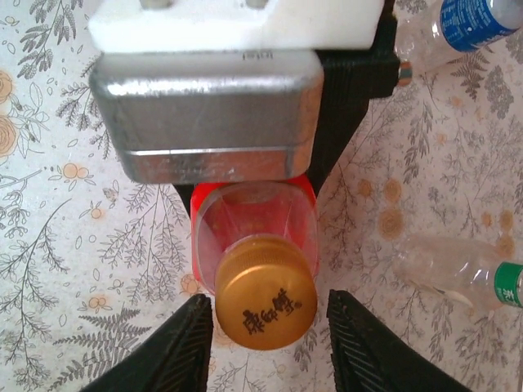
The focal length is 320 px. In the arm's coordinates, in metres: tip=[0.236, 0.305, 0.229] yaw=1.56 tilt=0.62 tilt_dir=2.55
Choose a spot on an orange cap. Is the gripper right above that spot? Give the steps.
Orange cap: at (265, 303)
Where the gripper would land: (269, 305)
Error right in the picture ~ -0.004 m
Error up in the picture ~ 0.003 m
Picture right, in the arm's axes = (cos(yaw), sin(yaw)) = (cos(1.56), sin(1.56)) = (0.011, 1.000)
Picture up, in the arm's axes = (-sin(yaw), cos(yaw)) = (-1.000, 0.011)
Move = error right * picture right + error up * picture up = -0.004 * (0.011, 1.000) + 0.003 * (-1.000, 0.011) = (-0.003, -0.004) m
Goal = tip + move = (0.236, 0.305) + (-0.003, -0.004) = (0.233, 0.301) m
Length of the move = sqrt((-0.003)**2 + (-0.004)**2) = 0.005 m
Lined up (within 0.02 m)? 0.005 < 0.02, so yes
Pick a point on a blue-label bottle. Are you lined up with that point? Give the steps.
Blue-label bottle: at (470, 21)
Where the gripper would land: (269, 305)
Error right in the picture ~ 0.249 m
Error up in the picture ~ 0.201 m
Picture right, in the arm's axes = (cos(yaw), sin(yaw)) = (cos(1.56), sin(1.56)) = (0.011, 1.000)
Picture up, in the arm's axes = (-sin(yaw), cos(yaw)) = (-1.000, 0.011)
Move = error right * picture right + error up * picture up = 0.249 * (0.011, 1.000) + 0.201 * (-1.000, 0.011) = (-0.198, 0.251) m
Goal = tip + move = (0.236, 0.305) + (-0.198, 0.251) = (0.038, 0.556) m
Length of the move = sqrt((-0.198)**2 + 0.251**2) = 0.320 m
Lined up (within 0.02 m)? 0.320 >= 0.02, so no
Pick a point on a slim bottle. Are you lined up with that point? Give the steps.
Slim bottle: at (453, 269)
Where the gripper would land: (269, 305)
Error right in the picture ~ 0.243 m
Error up in the picture ~ -0.032 m, ignoring height (the point only appears above the landing spot because of the viewpoint)
Picture right, in the arm's axes = (cos(yaw), sin(yaw)) = (cos(1.56), sin(1.56)) = (0.011, 1.000)
Picture up, in the arm's axes = (-sin(yaw), cos(yaw)) = (-1.000, 0.011)
Move = error right * picture right + error up * picture up = 0.243 * (0.011, 1.000) + (-0.032) * (-1.000, 0.011) = (0.035, 0.243) m
Goal = tip + move = (0.236, 0.305) + (0.035, 0.243) = (0.271, 0.548) m
Length of the move = sqrt(0.035**2 + 0.243**2) = 0.246 m
Lined up (within 0.02 m)? 0.246 >= 0.02, so no
